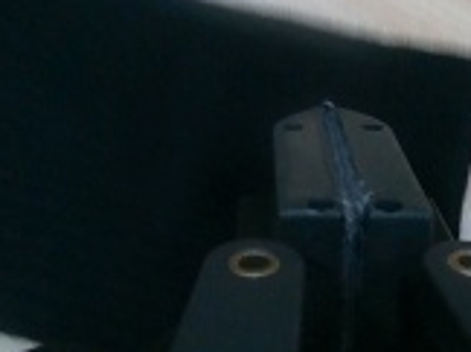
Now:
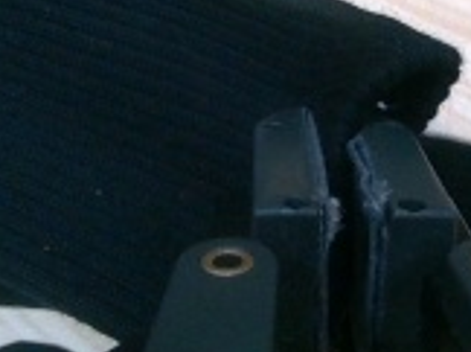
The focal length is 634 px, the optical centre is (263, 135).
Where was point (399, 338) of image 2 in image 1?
on the gripper
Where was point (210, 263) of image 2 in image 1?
on the gripper
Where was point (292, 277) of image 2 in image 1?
on the gripper
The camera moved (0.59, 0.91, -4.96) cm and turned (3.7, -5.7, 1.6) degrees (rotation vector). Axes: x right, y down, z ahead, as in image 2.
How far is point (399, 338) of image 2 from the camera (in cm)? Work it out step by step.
Match in image 1: it moves with the camera, so can't triangulate
Estimated depth ≈ 7.9 cm
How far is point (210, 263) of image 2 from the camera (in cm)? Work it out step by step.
Match in image 1: it moves with the camera, so can't triangulate
Estimated depth ≈ 7.0 cm
